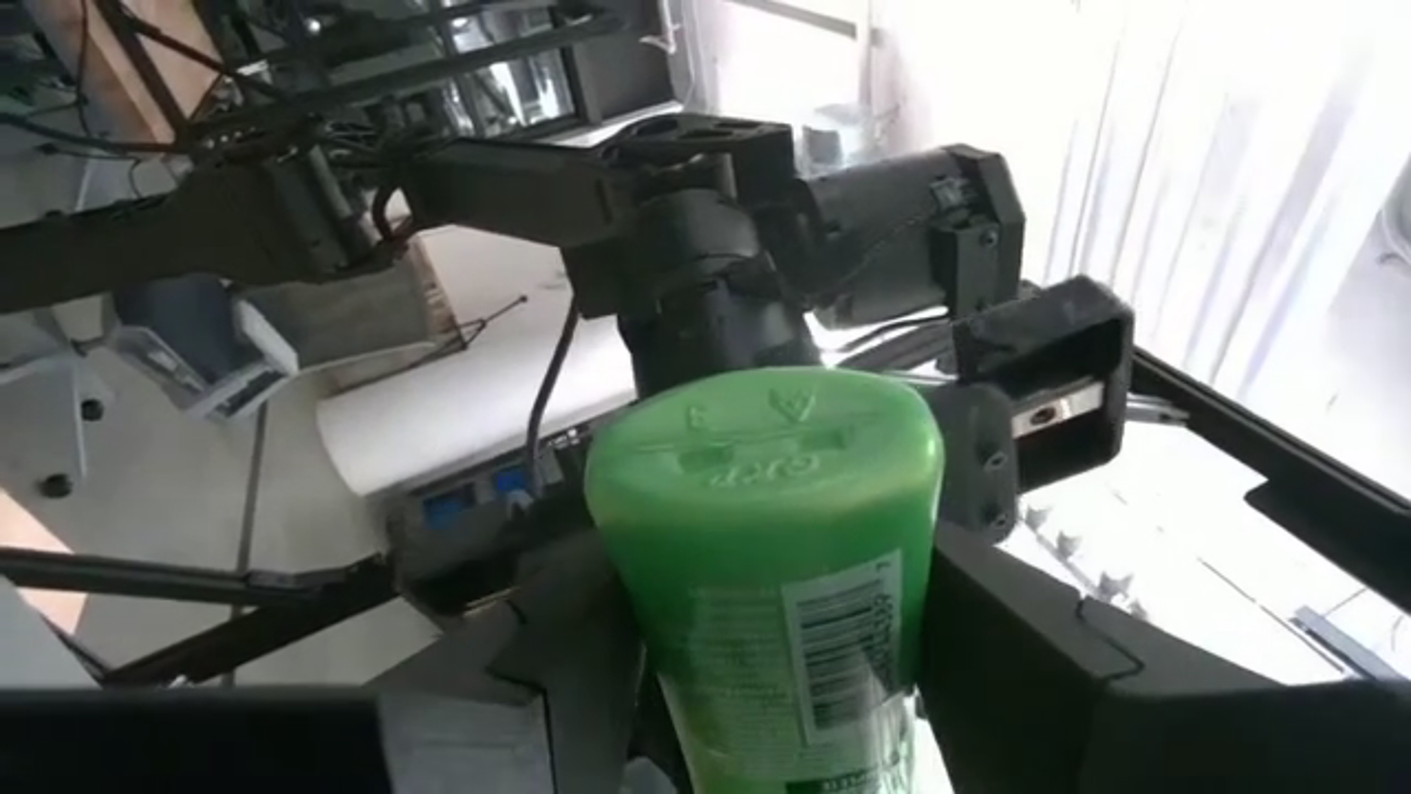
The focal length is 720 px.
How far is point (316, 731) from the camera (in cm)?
3.5
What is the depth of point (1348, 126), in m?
1.255
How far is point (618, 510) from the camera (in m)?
0.075
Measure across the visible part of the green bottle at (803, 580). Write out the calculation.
Physical span ≈ 3.4 cm
Opposite edges: (622, 580), (927, 580)
Span in pixels = 927 − 622 = 305 px
